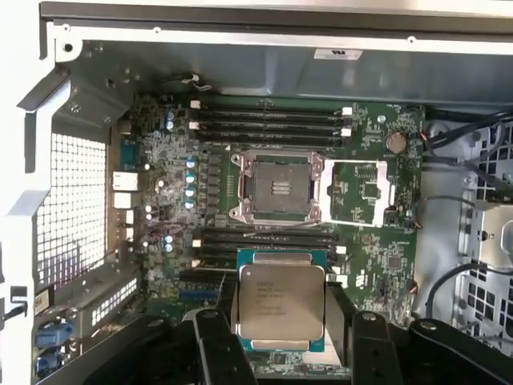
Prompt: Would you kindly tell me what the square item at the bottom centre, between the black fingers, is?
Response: A computer processor (CPU).

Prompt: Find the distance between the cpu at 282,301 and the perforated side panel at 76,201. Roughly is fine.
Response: 184 mm

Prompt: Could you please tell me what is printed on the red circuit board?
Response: The circuit board is green, not red.

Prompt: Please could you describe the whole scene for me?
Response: The photo looks down into an open metal computer case with a circuit board mounted inside. Black slots and small components surround an open socket with a metal frame, and cables run along the right side. At the bottom, black gripper fingers hold a square chip with a metal top.

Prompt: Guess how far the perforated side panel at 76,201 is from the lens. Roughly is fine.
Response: 246 mm

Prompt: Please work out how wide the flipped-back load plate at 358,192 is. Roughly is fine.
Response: 69 mm

